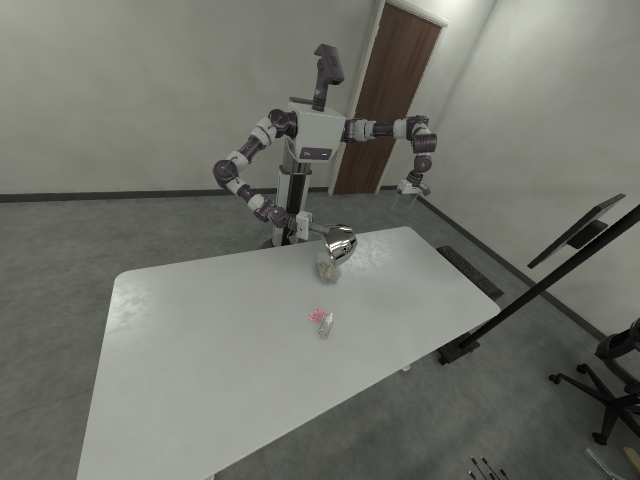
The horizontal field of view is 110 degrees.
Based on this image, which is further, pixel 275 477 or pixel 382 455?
pixel 382 455

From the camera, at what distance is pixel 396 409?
1362 mm

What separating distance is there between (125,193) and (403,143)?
3496 millimetres

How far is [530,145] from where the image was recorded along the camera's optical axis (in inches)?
95.69

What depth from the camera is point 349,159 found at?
298.8cm

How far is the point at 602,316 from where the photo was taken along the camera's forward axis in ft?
6.967

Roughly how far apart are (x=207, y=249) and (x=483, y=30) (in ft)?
13.056

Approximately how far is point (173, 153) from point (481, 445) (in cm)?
327.1

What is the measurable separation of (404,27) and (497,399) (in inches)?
129.41

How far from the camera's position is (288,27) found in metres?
1.951

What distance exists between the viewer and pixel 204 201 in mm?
2531

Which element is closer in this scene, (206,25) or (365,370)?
(365,370)

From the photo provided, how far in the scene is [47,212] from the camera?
1.950m

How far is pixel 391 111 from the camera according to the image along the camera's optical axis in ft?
9.109

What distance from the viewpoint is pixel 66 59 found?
5.181 feet

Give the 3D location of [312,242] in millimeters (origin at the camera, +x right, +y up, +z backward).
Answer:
(-41, -14, -1214)

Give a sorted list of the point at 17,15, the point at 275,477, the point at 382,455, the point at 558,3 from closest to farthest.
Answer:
the point at 275,477
the point at 382,455
the point at 17,15
the point at 558,3

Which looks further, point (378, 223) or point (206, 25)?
point (378, 223)

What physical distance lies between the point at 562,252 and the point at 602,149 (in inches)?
38.76

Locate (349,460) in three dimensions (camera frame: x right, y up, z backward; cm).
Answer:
(15.0, -112.3, -114.5)

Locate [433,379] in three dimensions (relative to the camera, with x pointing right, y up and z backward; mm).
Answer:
(781, -959, -1547)

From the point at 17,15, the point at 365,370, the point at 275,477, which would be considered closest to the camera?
the point at 365,370

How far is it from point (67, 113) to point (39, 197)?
0.847 metres
